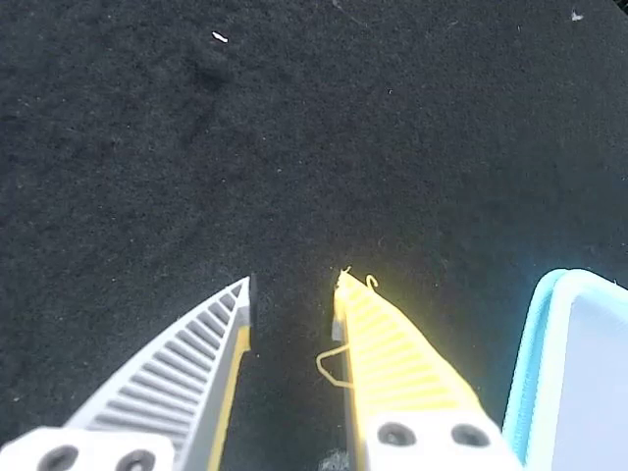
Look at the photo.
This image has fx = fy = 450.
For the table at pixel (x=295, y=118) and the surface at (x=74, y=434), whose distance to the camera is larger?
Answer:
the table at pixel (x=295, y=118)
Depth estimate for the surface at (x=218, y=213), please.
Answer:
18.0 centimeters
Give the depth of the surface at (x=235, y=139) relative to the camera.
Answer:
19.0 centimeters
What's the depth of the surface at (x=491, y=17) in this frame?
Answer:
26.1 centimeters
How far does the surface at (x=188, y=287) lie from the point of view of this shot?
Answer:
16.9 centimeters
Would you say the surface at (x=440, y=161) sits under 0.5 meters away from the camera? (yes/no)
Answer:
yes
